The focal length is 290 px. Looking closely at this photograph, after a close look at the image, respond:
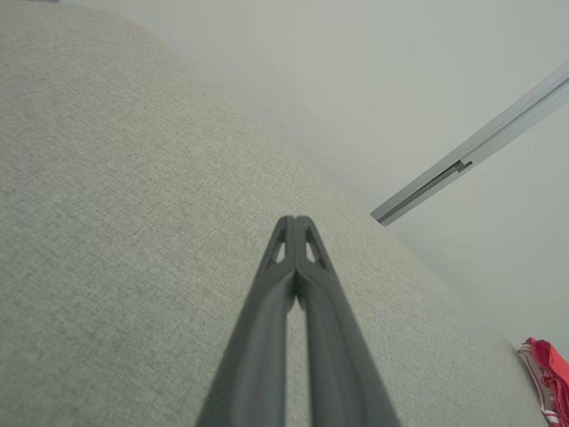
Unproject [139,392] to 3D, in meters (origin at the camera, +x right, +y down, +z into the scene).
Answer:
(-0.069, 0.086, 0.143)

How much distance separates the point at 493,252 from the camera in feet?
2.453

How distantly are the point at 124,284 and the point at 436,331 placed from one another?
0.335 meters

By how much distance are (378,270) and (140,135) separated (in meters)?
0.283

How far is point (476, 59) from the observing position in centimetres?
53.5

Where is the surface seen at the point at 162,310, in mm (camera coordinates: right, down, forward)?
(-69, 55, 170)

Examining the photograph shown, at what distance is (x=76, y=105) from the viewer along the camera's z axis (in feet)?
0.727

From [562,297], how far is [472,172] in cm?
48.7

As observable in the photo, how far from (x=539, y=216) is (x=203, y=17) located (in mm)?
925

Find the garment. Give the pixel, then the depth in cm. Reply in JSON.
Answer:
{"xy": [567, 385], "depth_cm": 41.8}

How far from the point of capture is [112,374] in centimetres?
14.1

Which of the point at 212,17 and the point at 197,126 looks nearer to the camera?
the point at 197,126

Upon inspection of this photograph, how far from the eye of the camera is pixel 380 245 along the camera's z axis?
39.8 cm

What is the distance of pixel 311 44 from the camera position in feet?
1.997

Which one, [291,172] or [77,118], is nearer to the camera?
[77,118]

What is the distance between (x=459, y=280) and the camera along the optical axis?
0.822 meters

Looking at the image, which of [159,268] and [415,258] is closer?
[159,268]

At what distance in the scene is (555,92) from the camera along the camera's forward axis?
1.739 feet
